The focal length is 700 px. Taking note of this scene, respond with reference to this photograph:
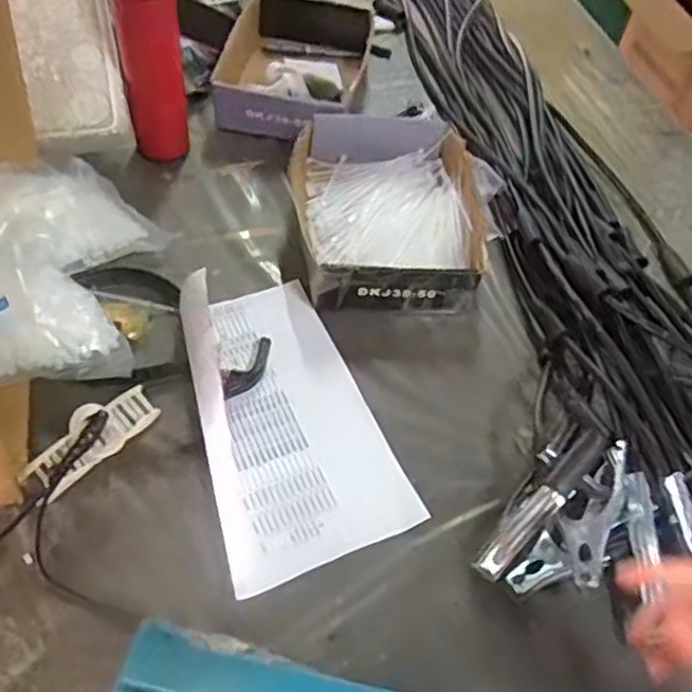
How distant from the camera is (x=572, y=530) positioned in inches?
22.11

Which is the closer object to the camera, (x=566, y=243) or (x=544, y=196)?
(x=566, y=243)

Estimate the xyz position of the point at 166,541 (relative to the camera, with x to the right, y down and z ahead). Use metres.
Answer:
(-0.146, 0.159, 0.566)

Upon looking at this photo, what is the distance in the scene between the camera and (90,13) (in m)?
0.776

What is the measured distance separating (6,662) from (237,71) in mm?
815

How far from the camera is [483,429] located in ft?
2.156

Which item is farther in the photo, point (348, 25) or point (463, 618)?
point (348, 25)

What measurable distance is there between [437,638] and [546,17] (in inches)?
40.37

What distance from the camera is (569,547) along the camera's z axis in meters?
0.557

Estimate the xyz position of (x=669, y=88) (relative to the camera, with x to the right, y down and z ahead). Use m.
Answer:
(1.046, -0.834, 2.253)

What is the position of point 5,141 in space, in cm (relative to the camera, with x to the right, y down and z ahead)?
(-36.0, -21.7, 73.7)

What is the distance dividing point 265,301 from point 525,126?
1.468ft

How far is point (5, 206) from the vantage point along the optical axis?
28.19 inches

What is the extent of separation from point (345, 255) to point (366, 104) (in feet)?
1.153

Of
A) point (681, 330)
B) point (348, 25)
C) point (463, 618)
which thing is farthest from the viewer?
point (348, 25)

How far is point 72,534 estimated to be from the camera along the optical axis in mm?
568

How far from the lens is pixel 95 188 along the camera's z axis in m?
0.745

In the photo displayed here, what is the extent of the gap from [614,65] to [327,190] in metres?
0.577

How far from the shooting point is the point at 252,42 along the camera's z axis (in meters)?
1.006

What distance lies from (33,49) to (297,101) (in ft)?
0.978

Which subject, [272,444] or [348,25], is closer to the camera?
[272,444]

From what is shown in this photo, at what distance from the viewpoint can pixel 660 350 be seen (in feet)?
2.219

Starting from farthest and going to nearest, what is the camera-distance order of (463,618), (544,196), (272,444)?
1. (544,196)
2. (272,444)
3. (463,618)
